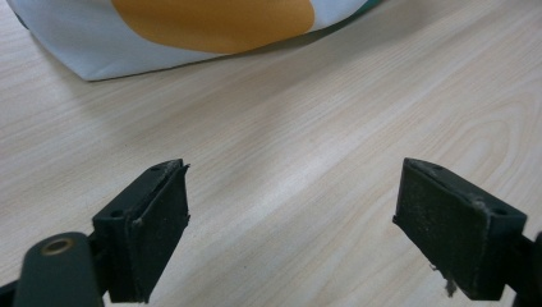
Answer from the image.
What's the depth to the spot at pixel column 235, row 132? Answer in a sentence.
The estimated depth of the spot at pixel column 235, row 132 from the camera is 15.7 centimetres.

Pick the nearer of the spot at pixel column 185, row 45 and the spot at pixel column 237, row 214. Answer in a sentence.
When the spot at pixel column 185, row 45 and the spot at pixel column 237, row 214 are compared by distance to the camera, the closer is the spot at pixel column 237, row 214.

What's the distance to the spot at pixel column 419, row 292 from the camera position? Answer in a sentence.
The z-distance from the camera to the spot at pixel column 419, row 292 is 12.5 centimetres.

Is the camera more than 6.3 centimetres away from the spot at pixel column 228, row 170?
Yes

